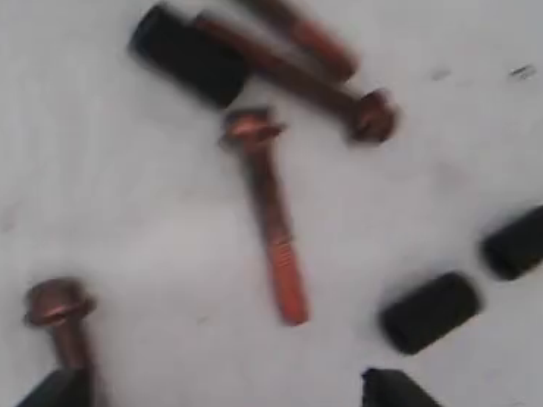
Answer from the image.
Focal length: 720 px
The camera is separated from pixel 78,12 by 22 centimeters.
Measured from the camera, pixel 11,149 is 21 centimeters away.
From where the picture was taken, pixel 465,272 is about 28 centimeters away.
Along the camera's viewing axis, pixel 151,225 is 22 centimeters out.
